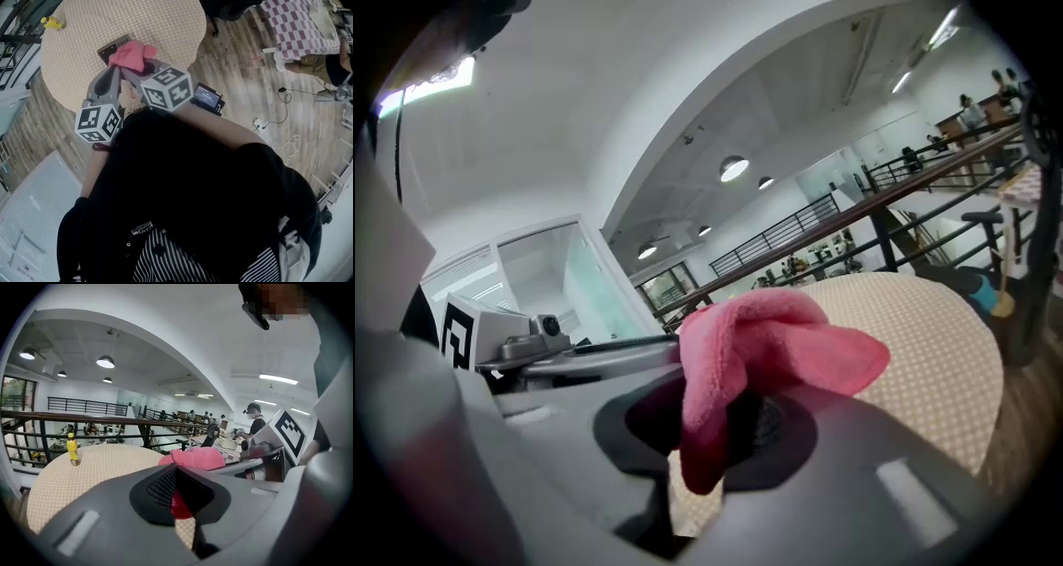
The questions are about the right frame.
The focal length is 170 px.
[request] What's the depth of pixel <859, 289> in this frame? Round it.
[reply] 0.57 metres.
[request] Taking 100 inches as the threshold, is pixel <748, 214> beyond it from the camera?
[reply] Yes.
